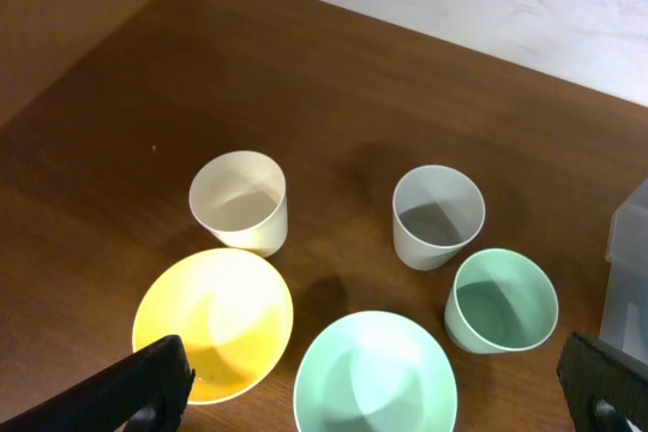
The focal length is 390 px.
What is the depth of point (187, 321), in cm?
34.1
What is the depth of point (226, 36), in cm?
53.0
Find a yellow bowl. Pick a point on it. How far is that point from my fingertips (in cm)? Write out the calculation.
Where the fingertips would meet: at (374, 355), depth ≈ 9.5 cm
Yellow bowl: at (216, 301), depth ≈ 35.2 cm
Forward = object depth − fingertip depth = 35.2 − 9.5 = 25.7 cm
Right of the fingertips ≈ -14.6 cm
Down from the fingertips ≈ 4.3 cm
Total distance = √(forward² + right² + down²) = √(25.7² + (-14.6)² + 4.3²) = 29.9 cm
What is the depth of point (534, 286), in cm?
31.0
